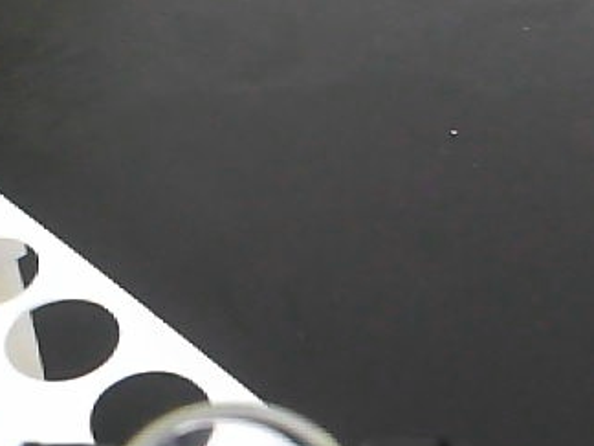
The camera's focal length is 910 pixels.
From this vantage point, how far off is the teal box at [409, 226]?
The camera can't see the teal box from here.
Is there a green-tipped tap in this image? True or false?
false
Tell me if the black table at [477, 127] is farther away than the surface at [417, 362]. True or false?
true
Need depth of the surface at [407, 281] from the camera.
349 millimeters
